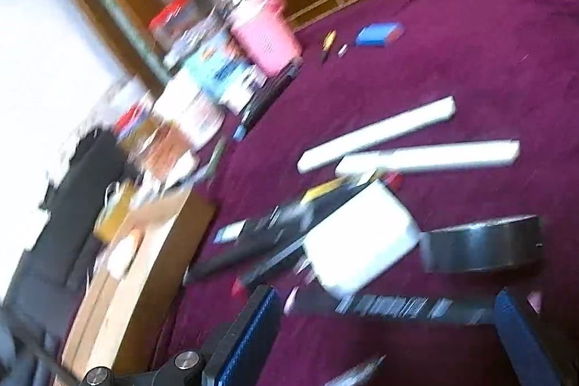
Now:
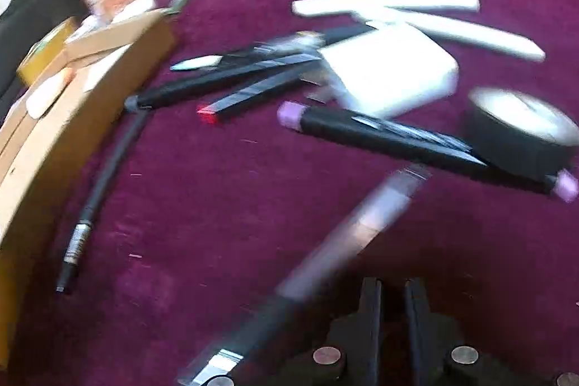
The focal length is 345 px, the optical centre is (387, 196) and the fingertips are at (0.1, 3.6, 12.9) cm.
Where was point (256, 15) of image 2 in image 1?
[272, 171]
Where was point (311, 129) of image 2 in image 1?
[305, 311]
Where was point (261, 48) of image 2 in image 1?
[274, 215]
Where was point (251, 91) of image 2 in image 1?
[268, 263]
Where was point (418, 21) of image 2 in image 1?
[394, 160]
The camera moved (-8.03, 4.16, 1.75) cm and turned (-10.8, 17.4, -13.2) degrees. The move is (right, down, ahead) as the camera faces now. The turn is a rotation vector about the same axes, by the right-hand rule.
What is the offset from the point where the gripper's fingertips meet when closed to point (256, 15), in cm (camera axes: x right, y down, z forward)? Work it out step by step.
Match in image 1: (272, 171)
Lens distortion: too large to triangulate
Depth ≈ 26.5 cm
Right of the camera ≈ -11.9 cm
Down from the camera ≈ -16.4 cm
Offset = (right, down, depth) - fingertips = (-11.9, -16.4, 26.5) - (0.1, 3.6, 12.9) = (-12.0, -20.0, 13.6) cm
Between the fingers? no
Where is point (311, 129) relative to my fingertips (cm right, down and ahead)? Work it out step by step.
Match in image 1: (305, 311)
Lens distortion: small
Without the rotation = (305, 311) rotated by (10.8, -17.4, 13.2) degrees = (168, 217)
Disparity in x = 168 - 311 = -143 px
Pixels from centre = 168 - 387 = -219 px
Depth = (focal length * move right - pixels from centre * move ahead) / disparity = (345 * (-8.03) - (-219) * 1.75) / (-143) = (-2770.35 - (-383.25)) / (-143) = -2387.1 / (-143) = 16.7 cm
Right of the camera ≈ -3.8 cm
Down from the camera ≈ -3.4 cm
Offset = (right, down, depth) - fingertips = (-3.8, -3.4, 16.7) - (0.1, 3.6, 12.9) = (-3.9, -7.0, 3.8) cm
Between the fingers? no
